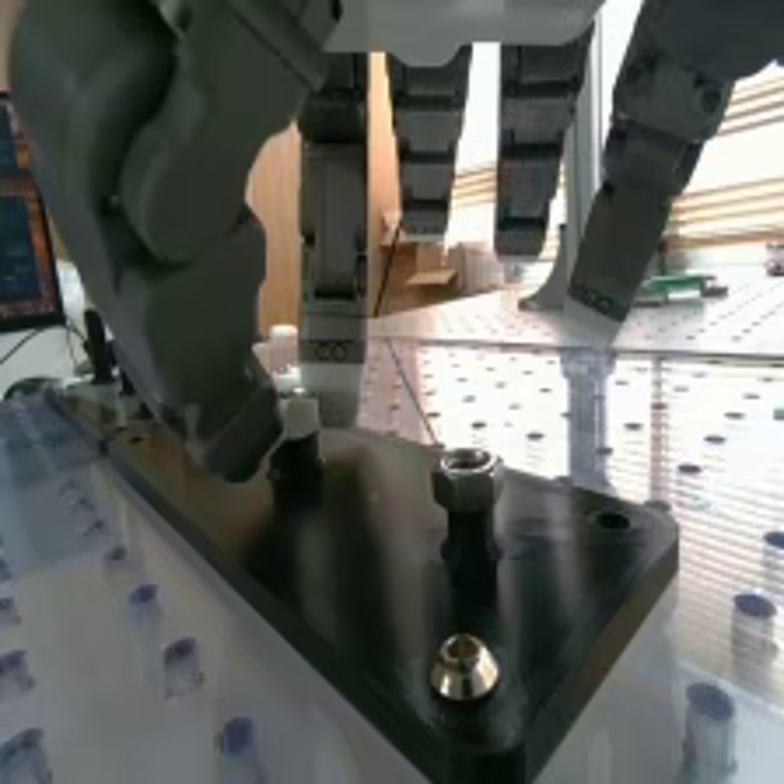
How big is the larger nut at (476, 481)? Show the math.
True span ≈ 1.3 cm
Edge pixels: (432, 481), (502, 481)
Apparent span = 502 - 432 = 70 px
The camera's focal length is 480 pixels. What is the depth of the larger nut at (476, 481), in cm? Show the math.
Depth = focal length × true span / apparent span = 480 × 1.3 / 70 = 8.9 cm
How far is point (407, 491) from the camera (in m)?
0.12
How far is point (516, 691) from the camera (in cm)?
6.6
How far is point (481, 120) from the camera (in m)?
2.84
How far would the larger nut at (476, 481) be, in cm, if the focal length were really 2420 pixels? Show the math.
Depth = focal length × true span / apparent span = 2420 × 1.3 / 70 = 44.9 cm
